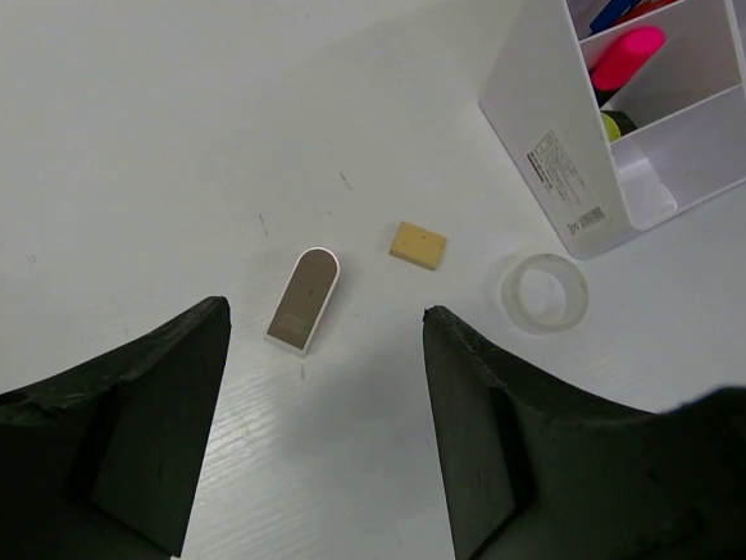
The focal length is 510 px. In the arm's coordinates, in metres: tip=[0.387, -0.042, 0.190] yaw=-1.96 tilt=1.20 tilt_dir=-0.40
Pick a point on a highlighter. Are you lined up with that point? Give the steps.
Highlighter: pixel (632, 50)
Spot straight below the gripper: (326, 372)
Gap right in the picture ≈ 0.161 m
Gap up in the picture ≈ 0.158 m
Picture right, in the arm's axes = (cos(yaw), sin(yaw)) = (cos(-1.96), sin(-1.96)) = (-0.379, -0.925)
Picture up, in the arm's axes = (-sin(yaw), cos(yaw)) = (0.925, -0.379)
Move = gap right * picture right + gap up * picture up = 0.161 * (-0.379, -0.925) + 0.158 * (0.925, -0.379) = (0.085, -0.209) m
Target = tip + move = (0.387, -0.042) + (0.085, -0.209) = (0.472, -0.251) m
Length of the move = sqrt(0.085^2 + (-0.209)^2) = 0.226 m
Lined up (within 0.02 m)? 0.226 >= 0.02, so no
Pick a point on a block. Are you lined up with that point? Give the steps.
Block: pixel (415, 245)
Spot straight below the gripper: (326, 372)
Gap right in the picture ≈ 0.057 m
Gap up in the picture ≈ 0.081 m
Picture right, in the arm's axes = (cos(yaw), sin(yaw)) = (cos(-1.96), sin(-1.96)) = (-0.379, -0.925)
Picture up, in the arm's axes = (-sin(yaw), cos(yaw)) = (0.925, -0.379)
Move = gap right * picture right + gap up * picture up = 0.057 * (-0.379, -0.925) + 0.081 * (0.925, -0.379) = (0.053, -0.083) m
Target = tip + move = (0.387, -0.042) + (0.053, -0.083) = (0.440, -0.125) m
Length of the move = sqrt(0.053^2 + (-0.083)^2) = 0.098 m
Lined up (within 0.02 m)? 0.098 >= 0.02, so no
